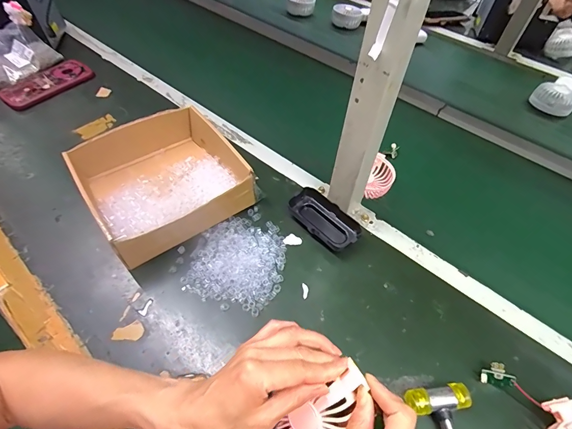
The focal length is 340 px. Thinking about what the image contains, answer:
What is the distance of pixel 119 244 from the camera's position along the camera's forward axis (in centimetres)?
40.2

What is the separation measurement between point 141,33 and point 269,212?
89.6cm

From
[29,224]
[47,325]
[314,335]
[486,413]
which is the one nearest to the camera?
[314,335]

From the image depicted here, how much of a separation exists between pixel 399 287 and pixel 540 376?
17.1 cm

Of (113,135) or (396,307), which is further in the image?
(113,135)

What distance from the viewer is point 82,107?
64.8 cm

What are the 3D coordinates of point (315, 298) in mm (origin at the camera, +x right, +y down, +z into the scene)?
(38, 107, 432)

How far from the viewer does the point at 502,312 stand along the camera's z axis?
437 mm

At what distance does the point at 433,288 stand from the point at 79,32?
0.970 m

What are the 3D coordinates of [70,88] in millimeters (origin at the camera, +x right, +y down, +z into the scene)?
(-433, -253, 681)

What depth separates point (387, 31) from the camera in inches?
12.75

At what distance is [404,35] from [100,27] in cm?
91.1

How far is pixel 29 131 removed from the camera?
616 millimetres

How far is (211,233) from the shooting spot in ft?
1.562

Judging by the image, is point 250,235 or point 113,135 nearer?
point 250,235

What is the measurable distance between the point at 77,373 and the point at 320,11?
3.530 ft

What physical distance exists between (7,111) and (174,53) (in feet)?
2.206

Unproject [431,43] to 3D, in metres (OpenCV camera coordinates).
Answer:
(0.408, -0.478, 0.948)

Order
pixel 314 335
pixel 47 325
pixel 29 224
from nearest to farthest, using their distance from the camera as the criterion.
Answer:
pixel 314 335 < pixel 47 325 < pixel 29 224

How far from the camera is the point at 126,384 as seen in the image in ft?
1.012

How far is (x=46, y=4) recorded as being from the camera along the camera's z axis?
2.366 feet

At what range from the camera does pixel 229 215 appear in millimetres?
488

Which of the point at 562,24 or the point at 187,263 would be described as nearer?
the point at 187,263
